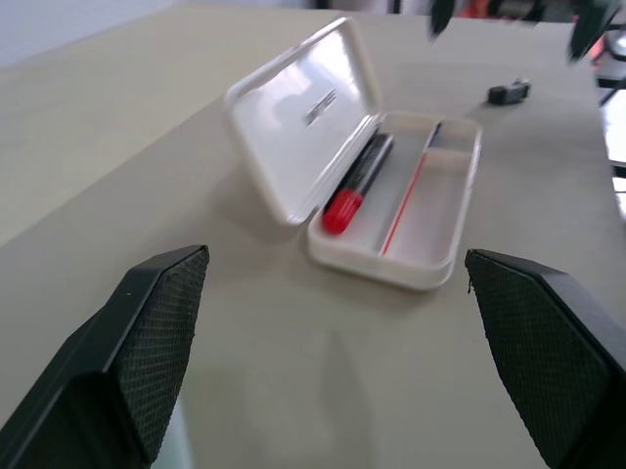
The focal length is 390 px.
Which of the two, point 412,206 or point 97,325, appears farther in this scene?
point 412,206

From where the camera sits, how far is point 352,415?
0.563 feet

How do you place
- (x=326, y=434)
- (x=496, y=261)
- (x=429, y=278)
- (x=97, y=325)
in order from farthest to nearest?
(x=429, y=278)
(x=326, y=434)
(x=496, y=261)
(x=97, y=325)

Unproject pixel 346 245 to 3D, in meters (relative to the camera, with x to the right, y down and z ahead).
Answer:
(0.020, 0.006, 0.227)

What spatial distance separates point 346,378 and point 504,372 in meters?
0.113

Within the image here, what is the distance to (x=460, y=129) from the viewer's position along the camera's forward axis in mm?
342

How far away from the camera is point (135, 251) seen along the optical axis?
0.266 meters

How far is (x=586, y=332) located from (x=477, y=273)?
38 mm

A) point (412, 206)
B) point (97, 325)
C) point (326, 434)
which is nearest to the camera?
point (97, 325)

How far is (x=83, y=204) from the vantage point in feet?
1.047

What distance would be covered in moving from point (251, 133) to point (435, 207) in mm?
137

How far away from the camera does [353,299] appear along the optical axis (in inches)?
8.71

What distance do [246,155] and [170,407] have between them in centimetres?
15.7

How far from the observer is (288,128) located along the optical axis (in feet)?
0.776

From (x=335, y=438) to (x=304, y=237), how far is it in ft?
0.436

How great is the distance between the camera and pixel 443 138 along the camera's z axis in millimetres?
340

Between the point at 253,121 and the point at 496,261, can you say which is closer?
the point at 496,261

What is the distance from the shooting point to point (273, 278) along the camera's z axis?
237 millimetres

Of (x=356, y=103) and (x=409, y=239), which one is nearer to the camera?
(x=409, y=239)

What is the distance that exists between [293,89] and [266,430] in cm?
19.6

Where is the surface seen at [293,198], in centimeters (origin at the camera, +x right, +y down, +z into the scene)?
(-1.1, -2.3, 23.6)

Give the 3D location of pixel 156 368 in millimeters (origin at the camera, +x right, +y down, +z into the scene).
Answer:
(-28, 24, 68)

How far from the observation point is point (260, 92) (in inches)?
8.62
